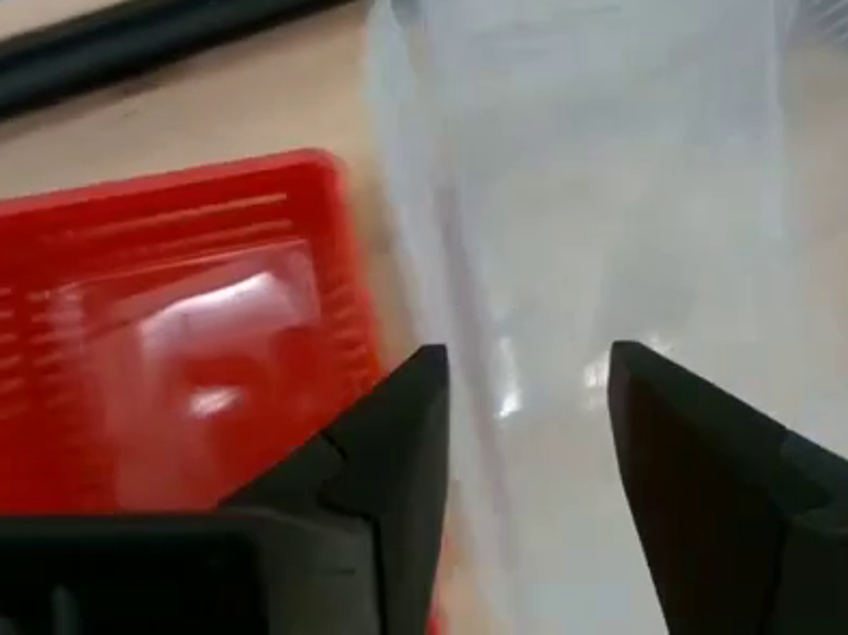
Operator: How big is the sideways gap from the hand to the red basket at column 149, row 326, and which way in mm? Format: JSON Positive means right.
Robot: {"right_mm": -124}
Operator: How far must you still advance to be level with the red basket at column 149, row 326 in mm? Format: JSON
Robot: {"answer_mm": 130}
